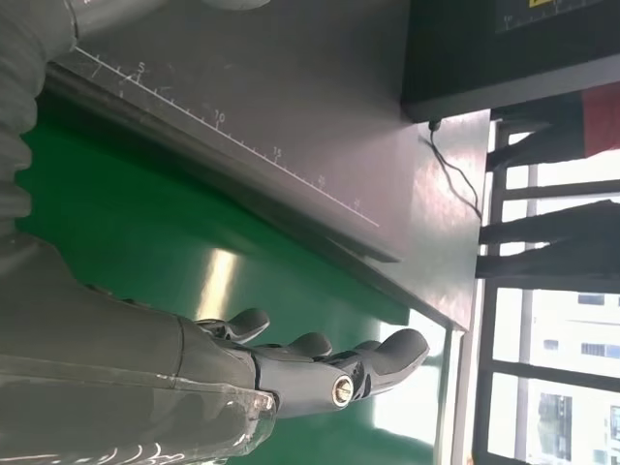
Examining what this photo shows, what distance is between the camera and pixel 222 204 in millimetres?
365

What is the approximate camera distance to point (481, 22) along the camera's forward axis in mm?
393

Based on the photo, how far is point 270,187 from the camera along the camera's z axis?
0.282 metres

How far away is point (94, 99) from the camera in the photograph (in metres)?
0.197

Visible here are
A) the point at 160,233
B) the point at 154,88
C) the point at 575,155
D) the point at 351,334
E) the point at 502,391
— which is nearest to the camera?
the point at 154,88

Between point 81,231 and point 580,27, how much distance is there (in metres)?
0.410

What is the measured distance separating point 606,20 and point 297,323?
0.375 meters

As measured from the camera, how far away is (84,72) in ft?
0.628

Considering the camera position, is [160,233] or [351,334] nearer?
[160,233]

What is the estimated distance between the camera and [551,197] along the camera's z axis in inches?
106.66

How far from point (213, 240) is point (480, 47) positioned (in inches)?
11.90

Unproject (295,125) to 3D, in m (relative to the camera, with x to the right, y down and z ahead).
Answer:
(-0.010, -0.077, 0.299)

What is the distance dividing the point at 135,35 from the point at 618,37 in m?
0.343

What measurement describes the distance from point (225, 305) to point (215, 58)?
0.668 ft

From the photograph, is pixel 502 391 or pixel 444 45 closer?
pixel 444 45

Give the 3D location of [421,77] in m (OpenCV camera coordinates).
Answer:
(0.112, -0.156, 0.418)

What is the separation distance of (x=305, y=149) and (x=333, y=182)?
3.9cm

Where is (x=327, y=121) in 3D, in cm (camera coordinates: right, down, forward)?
(1.4, -8.7, 32.9)

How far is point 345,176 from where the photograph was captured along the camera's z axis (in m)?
0.345

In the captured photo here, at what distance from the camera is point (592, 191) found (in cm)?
258.8

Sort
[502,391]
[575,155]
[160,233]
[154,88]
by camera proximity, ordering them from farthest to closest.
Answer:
[502,391]
[575,155]
[160,233]
[154,88]

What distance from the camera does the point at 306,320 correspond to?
0.443 metres
